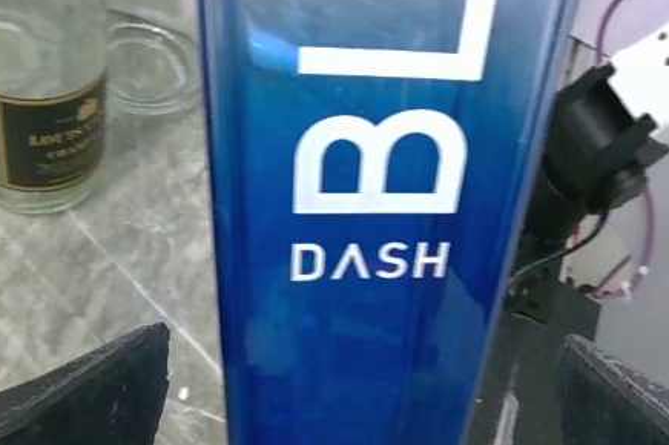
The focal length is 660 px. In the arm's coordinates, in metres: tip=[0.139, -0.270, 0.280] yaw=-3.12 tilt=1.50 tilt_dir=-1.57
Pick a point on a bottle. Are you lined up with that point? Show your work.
Bottle: at (16, 5)
Spot straight below the gripper: (359, 344)
Offset right in the picture ~ -0.140 m
Offset up in the picture ~ 0.196 m
Picture right, in the arm's axes = (cos(yaw), sin(yaw)) = (cos(-3.12), sin(-3.12)) = (-1.000, -0.022)
Picture up, in the arm's axes = (-sin(yaw), cos(yaw)) = (0.022, -1.000)
Move = offset right * picture right + offset up * picture up = -0.140 * (-1.000, -0.022) + 0.196 * (0.022, -1.000) = (0.144, -0.193) m
New position = tip + move = (0.139, -0.270) + (0.144, -0.193) = (0.283, -0.463) m
Length of the move = sqrt(0.144**2 + (-0.193)**2) = 0.241 m
Lined up (within 0.02 m)? 0.241 >= 0.02, so no
